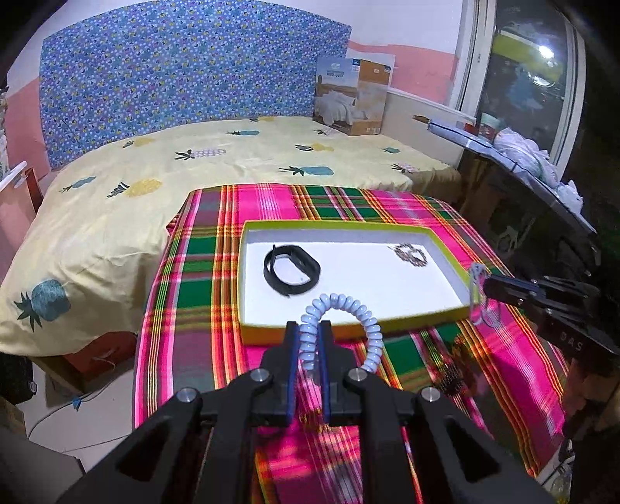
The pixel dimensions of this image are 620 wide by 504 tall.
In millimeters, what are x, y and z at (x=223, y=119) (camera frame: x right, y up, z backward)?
(-491, 856, -1146)

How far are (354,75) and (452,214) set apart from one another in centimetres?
112.5

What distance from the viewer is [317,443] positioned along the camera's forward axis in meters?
0.14

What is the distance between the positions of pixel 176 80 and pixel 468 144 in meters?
1.34

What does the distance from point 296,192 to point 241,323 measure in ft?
0.99

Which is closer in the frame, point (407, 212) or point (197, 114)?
point (407, 212)

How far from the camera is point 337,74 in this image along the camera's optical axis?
1.11 m

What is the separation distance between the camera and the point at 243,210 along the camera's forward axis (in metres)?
0.36

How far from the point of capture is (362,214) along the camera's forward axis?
0.40 metres

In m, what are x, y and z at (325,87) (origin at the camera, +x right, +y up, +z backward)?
(0.121, 1.170, -1.243)

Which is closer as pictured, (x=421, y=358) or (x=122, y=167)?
(x=421, y=358)

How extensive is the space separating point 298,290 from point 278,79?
58.95 inches

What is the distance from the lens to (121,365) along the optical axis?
55.5 centimetres

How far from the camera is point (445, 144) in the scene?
1.10 m

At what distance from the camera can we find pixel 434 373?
197 mm

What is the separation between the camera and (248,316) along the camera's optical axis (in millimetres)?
220

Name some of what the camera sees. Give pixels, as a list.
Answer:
- pale coil band (341,322)

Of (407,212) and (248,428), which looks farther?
(407,212)
